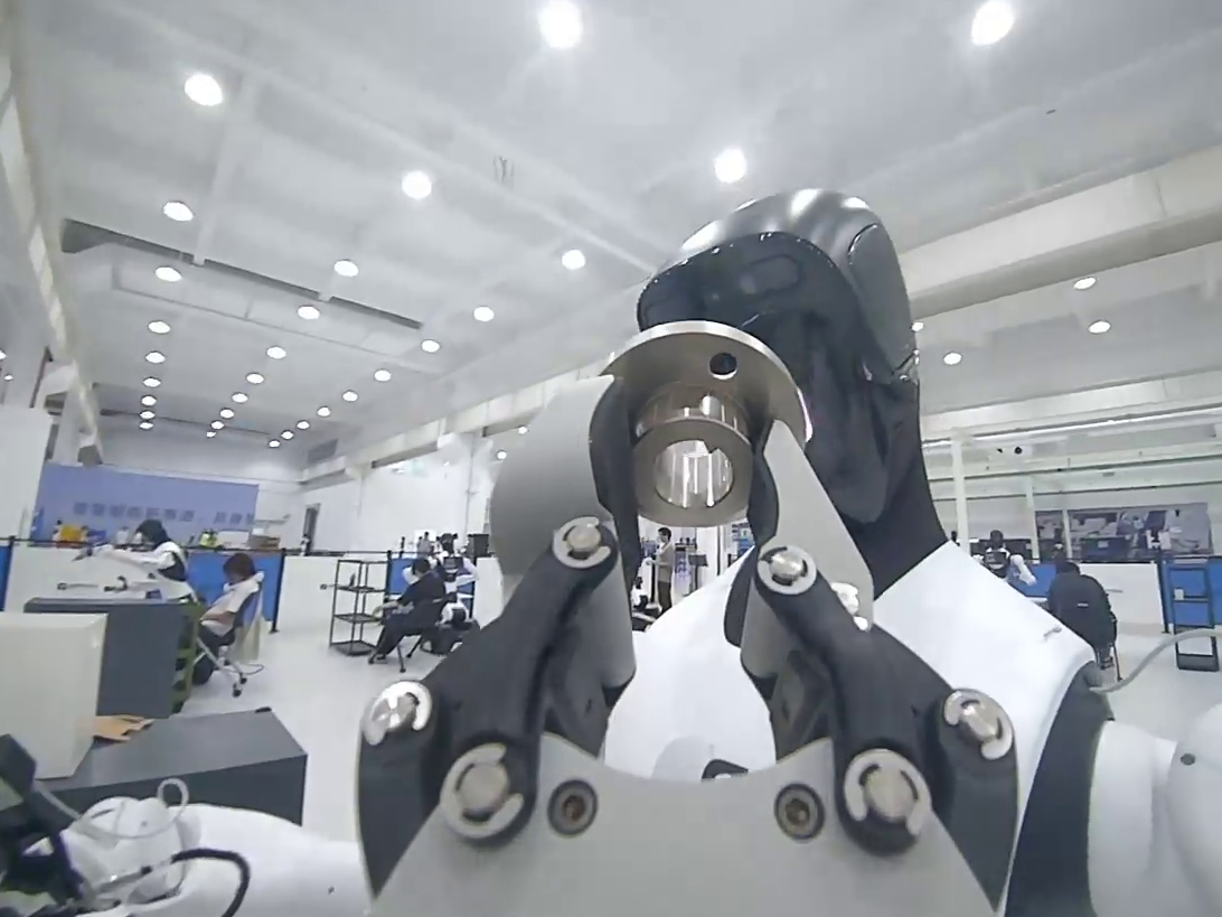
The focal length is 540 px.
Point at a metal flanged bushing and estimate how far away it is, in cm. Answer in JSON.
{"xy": [706, 390], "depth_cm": 13.8}
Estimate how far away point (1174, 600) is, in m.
5.571
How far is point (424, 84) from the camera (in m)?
4.392
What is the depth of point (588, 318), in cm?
724.1
